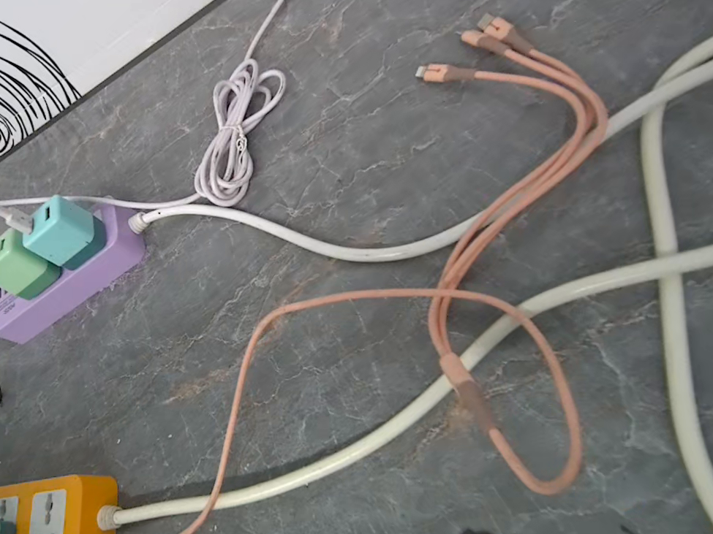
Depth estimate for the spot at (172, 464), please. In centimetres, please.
about 28.9 centimetres
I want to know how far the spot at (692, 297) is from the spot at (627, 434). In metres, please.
about 0.057 metres
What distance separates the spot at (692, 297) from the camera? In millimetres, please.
about 234 millimetres
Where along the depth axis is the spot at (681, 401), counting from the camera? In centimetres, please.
about 21.7 centimetres
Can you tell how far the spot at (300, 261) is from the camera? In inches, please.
about 12.1 inches
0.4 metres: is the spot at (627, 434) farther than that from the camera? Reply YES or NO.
NO
